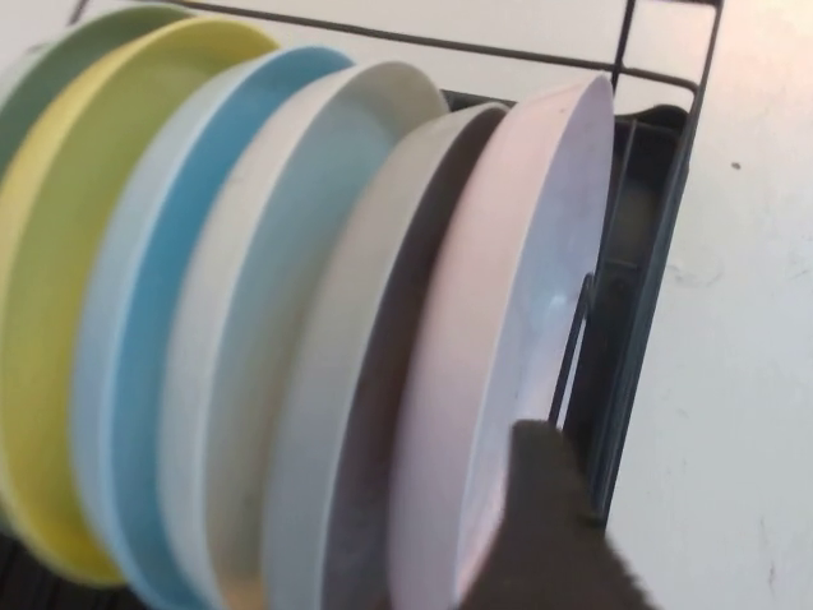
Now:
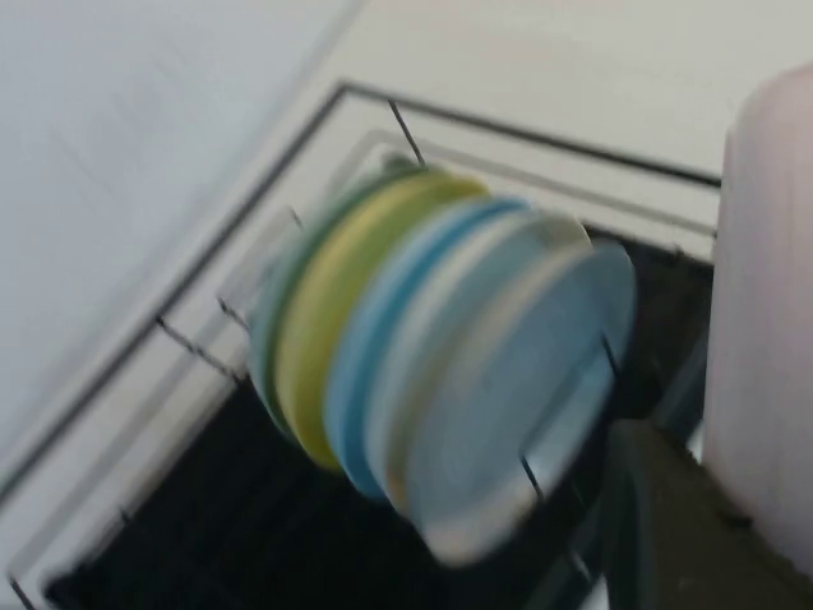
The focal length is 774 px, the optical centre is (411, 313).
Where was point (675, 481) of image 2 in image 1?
on the gripper
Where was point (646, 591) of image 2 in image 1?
on the gripper
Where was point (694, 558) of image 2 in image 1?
on the gripper
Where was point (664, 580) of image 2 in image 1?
on the gripper
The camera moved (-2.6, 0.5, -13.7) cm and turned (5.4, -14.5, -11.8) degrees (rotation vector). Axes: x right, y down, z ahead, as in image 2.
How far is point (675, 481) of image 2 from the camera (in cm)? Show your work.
In image 1: it moves with the camera, so can't triangulate
Depth by eye ≈ 9.3 cm
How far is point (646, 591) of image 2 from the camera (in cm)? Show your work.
In image 1: it moves with the camera, so can't triangulate
Depth by eye ≈ 6.8 cm
